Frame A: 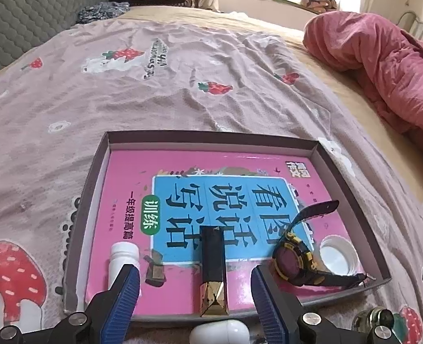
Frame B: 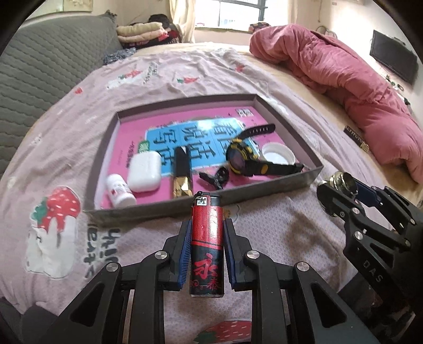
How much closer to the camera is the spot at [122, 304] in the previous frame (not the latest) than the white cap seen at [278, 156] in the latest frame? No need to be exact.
0.14 metres
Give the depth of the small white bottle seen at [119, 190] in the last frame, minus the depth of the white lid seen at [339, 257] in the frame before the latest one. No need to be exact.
-0.08 metres
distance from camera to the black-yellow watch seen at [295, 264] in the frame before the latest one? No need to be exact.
0.20 metres
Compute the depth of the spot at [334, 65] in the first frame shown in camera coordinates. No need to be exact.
0.86 metres
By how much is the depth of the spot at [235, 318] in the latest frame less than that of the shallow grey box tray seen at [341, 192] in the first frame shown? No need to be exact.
0.18 metres
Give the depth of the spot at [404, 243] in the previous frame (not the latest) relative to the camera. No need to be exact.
0.28 metres
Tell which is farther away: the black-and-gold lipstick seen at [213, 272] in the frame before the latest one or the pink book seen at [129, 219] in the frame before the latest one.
the pink book
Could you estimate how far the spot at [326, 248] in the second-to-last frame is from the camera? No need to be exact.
0.24 metres
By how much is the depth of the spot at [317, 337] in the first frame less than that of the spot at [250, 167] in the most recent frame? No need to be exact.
0.12 metres
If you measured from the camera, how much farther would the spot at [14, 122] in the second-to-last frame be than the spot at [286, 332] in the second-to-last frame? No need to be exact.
0.25 metres
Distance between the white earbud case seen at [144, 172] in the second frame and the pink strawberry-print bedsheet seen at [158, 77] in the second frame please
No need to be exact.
0.44 metres
